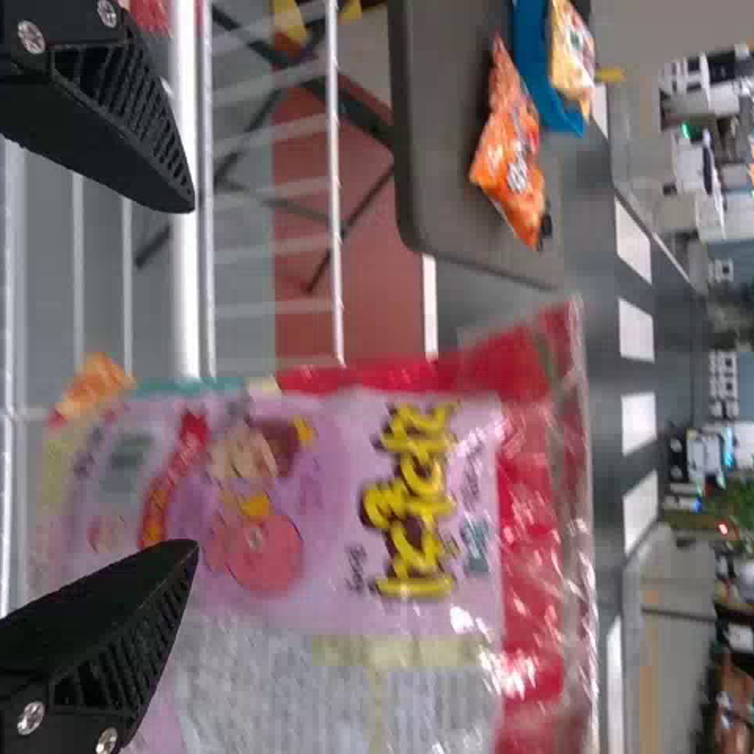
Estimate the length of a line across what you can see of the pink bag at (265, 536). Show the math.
Actual size: about 19.6 cm
Endpoints: (40, 543), (591, 528)
Size in the image = sqrt((591 - 40)^2 + (543 - 528)^2) = 551 px
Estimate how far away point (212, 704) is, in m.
0.195
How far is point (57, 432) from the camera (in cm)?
23.1
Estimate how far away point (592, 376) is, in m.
4.681
